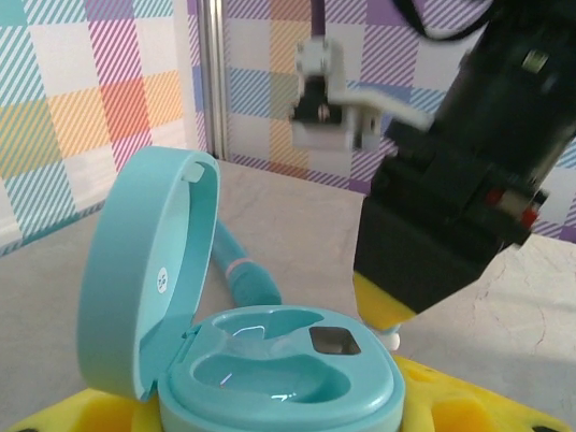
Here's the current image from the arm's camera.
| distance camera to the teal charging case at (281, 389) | 6 cm. |
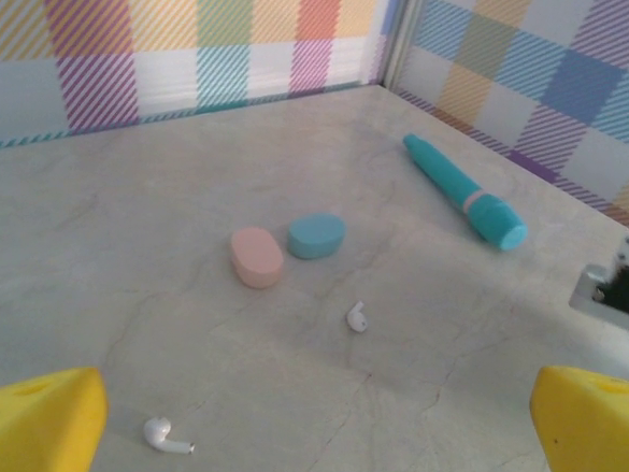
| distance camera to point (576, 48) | 63 cm. |
